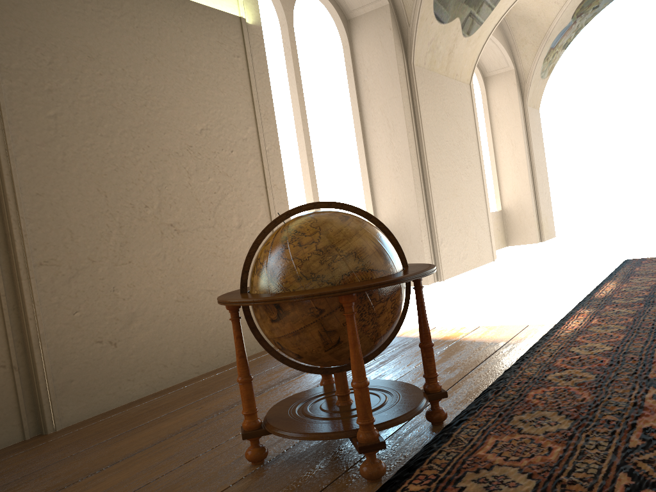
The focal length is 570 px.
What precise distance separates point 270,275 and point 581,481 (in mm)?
1749

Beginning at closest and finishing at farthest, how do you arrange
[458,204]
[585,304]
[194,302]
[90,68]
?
[90,68] < [194,302] < [585,304] < [458,204]

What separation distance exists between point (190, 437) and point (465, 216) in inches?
373

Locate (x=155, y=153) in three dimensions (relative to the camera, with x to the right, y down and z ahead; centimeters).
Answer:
(-171, -103, 563)

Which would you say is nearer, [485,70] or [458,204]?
[458,204]

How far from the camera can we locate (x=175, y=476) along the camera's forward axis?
327 cm

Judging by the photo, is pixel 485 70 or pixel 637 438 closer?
pixel 637 438

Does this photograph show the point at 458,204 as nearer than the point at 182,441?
No

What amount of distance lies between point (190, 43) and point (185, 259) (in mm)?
2364

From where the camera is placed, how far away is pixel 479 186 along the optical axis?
518 inches

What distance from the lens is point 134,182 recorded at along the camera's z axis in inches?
212

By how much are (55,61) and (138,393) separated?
3.01 metres

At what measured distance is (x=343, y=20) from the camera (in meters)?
10.8

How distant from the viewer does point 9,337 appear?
4.40 meters

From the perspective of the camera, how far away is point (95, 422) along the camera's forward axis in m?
4.64

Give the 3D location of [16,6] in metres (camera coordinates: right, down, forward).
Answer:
(-2.53, -2.04, 4.62)

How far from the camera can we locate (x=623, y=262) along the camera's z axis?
373 inches

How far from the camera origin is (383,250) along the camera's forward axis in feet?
10.1

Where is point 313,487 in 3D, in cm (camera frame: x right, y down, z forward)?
(-7, 116, 286)

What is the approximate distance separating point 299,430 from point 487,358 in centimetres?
238

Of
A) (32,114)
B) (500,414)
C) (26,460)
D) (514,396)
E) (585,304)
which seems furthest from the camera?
(585,304)

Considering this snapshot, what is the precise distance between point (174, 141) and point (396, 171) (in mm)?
5697

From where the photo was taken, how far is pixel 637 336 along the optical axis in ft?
15.5
